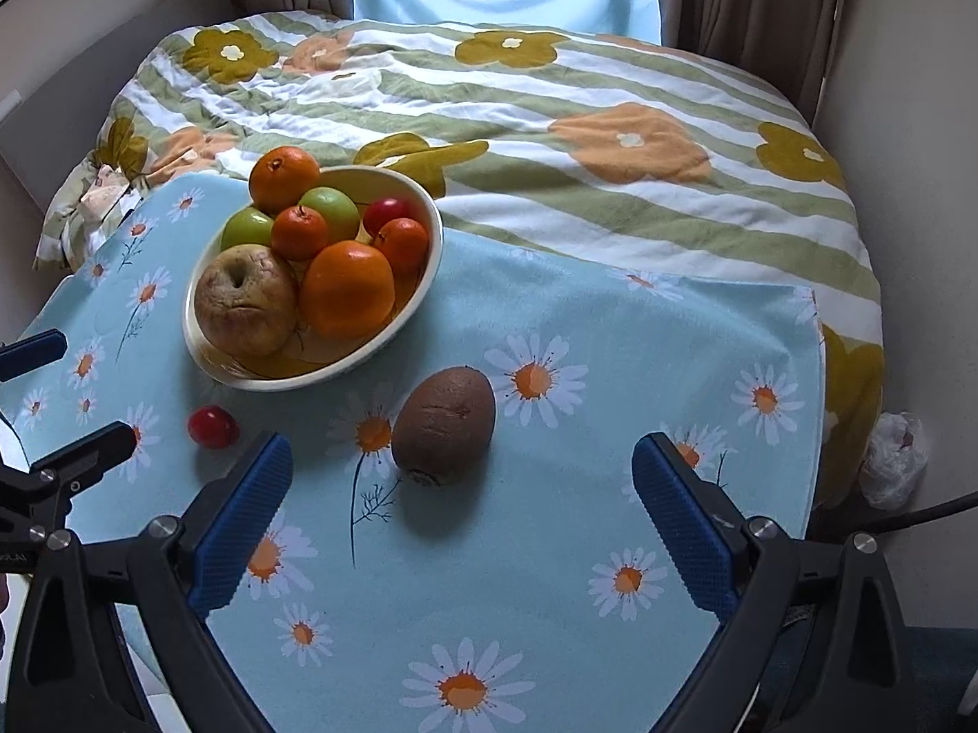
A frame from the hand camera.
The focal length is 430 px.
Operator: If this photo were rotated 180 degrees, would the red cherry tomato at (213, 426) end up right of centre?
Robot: yes
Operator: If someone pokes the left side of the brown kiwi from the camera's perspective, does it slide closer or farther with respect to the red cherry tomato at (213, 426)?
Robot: farther
